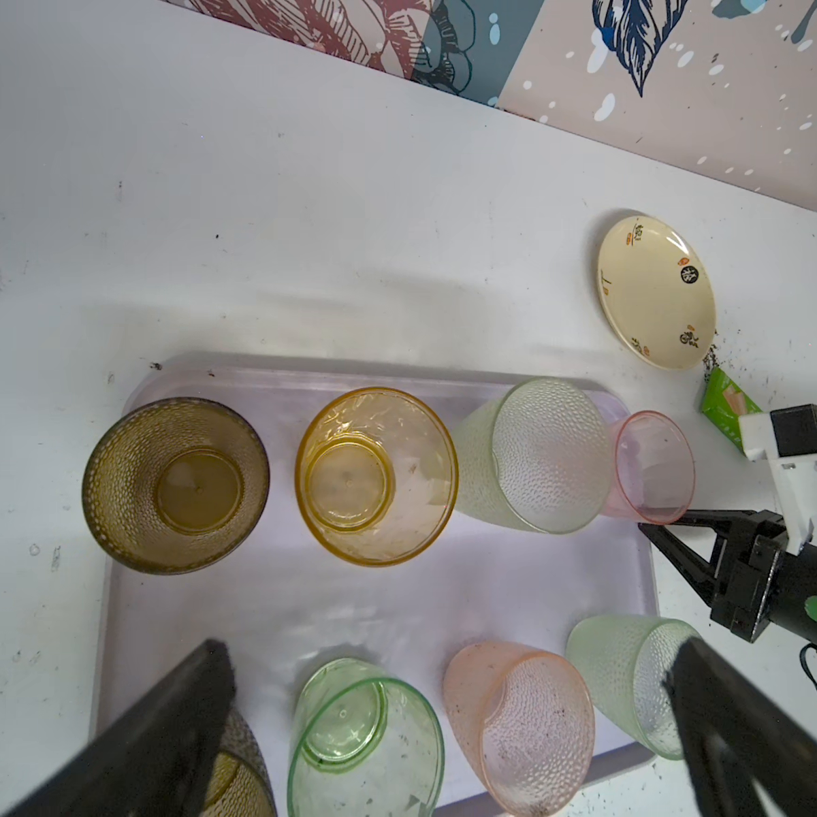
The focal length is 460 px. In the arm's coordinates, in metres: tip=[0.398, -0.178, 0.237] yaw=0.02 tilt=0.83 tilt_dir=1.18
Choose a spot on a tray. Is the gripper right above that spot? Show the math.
Tray: at (295, 608)
Where the gripper would land: (303, 578)
Offset right in the picture ≈ -0.002 m
Offset up in the picture ≈ -0.016 m
Picture right, in the arm's axes = (cos(yaw), sin(yaw)) = (cos(0.02), sin(0.02)) = (1.000, 0.020)
Picture up, in the arm's axes = (-sin(yaw), cos(yaw)) = (-0.020, 1.000)
Move = offset right × picture right + offset up × picture up = -0.002 × (1.000, 0.020) + (-0.016) × (-0.020, 1.000) = (-0.002, -0.016) m
Target = tip + move = (0.398, -0.178) + (-0.002, -0.016) = (0.396, -0.194) m
Length of the move = √((-0.002)² + (-0.016)²) = 0.016 m
Lined up (within 0.02 m)? 0.016 < 0.02, so yes
